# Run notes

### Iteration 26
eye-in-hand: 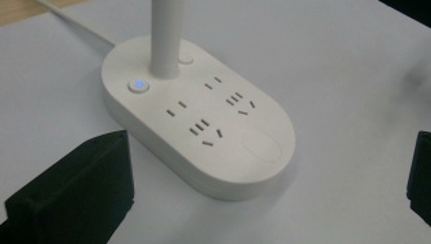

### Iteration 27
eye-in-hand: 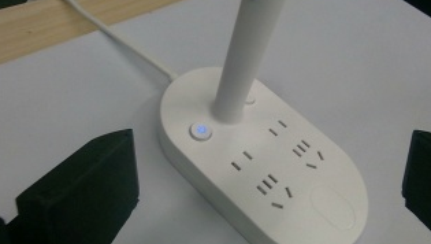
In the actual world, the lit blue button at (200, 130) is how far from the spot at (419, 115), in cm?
26.5
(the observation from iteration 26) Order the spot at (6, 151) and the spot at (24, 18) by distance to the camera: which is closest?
spot at (6, 151)
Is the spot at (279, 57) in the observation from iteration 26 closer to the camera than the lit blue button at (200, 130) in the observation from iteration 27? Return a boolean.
False
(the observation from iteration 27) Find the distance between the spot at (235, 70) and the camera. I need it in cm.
18.5
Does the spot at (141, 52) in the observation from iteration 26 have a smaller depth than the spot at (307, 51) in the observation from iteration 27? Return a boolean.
True
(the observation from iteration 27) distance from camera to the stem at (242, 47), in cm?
16.9
